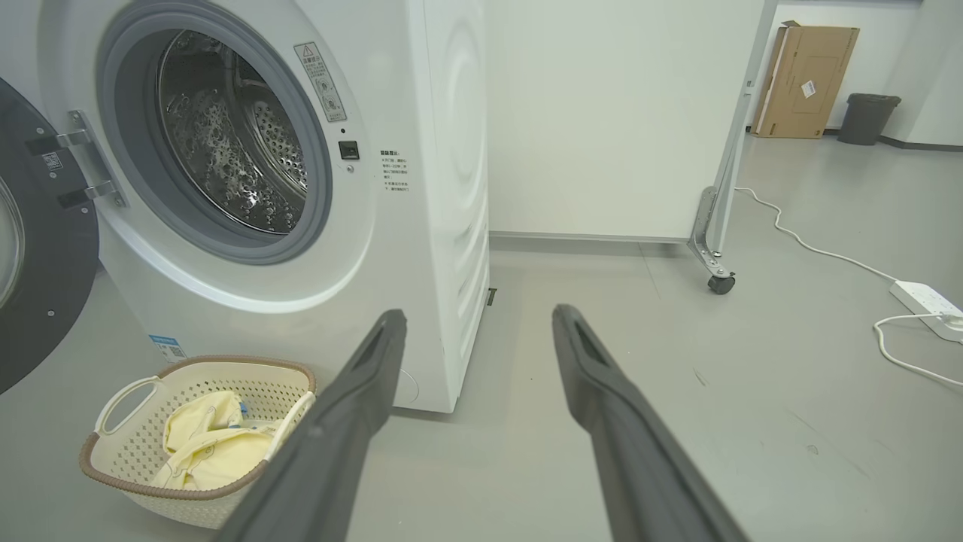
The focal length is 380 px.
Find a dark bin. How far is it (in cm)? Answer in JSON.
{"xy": [865, 116], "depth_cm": 237.5}
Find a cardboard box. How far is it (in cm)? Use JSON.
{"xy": [805, 78], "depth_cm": 234.9}
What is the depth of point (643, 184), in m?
1.03
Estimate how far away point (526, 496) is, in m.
0.55
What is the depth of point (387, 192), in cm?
43.8
